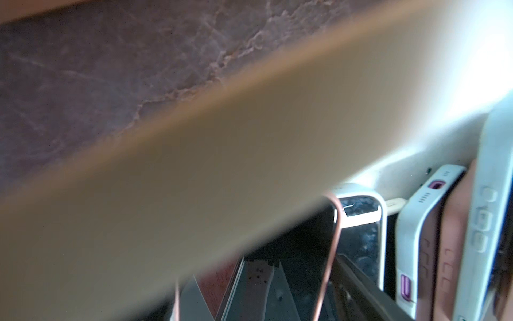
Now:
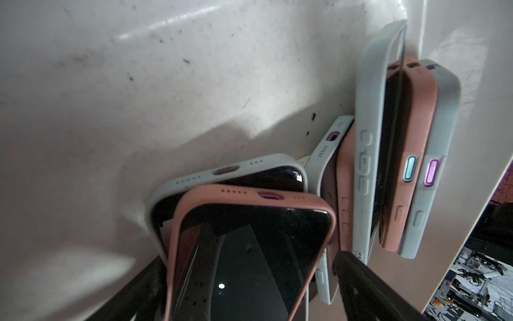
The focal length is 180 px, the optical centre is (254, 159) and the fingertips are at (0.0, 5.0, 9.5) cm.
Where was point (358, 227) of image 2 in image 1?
[465, 288]
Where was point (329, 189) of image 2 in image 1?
[427, 235]
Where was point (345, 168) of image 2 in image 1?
[454, 219]
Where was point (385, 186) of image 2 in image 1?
[507, 252]
